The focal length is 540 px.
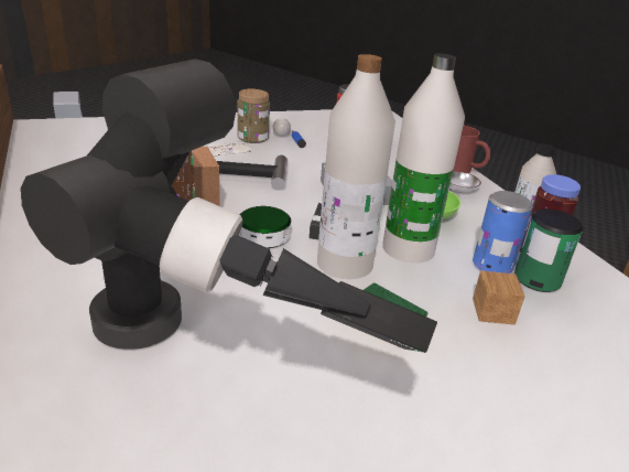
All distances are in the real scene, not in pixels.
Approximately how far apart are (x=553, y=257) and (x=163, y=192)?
0.57 metres

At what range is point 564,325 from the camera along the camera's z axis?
73.7 centimetres

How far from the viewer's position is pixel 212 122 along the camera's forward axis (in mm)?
500

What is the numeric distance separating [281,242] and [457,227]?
32.8cm

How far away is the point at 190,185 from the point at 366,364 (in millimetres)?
361

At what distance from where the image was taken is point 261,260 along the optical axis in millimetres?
435

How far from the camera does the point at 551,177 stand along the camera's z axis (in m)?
0.84

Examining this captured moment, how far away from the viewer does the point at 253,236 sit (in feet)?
2.76

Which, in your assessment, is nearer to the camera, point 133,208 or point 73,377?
point 133,208

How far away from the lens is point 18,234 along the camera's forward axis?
843mm

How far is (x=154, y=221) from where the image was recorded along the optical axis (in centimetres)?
44.9

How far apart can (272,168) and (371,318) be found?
65.9cm

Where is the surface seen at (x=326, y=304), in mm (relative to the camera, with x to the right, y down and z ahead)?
(10, 55, 435)

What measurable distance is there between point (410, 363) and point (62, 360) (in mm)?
401

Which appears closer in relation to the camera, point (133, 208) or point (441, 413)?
point (133, 208)

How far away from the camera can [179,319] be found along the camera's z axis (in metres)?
0.68

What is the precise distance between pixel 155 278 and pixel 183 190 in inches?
7.33

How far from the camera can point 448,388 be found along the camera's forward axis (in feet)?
2.04

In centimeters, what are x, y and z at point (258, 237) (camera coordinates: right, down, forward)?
(-8.6, 0.3, 84.1)

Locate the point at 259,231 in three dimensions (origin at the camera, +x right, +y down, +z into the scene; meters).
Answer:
(-0.084, -0.007, 0.837)
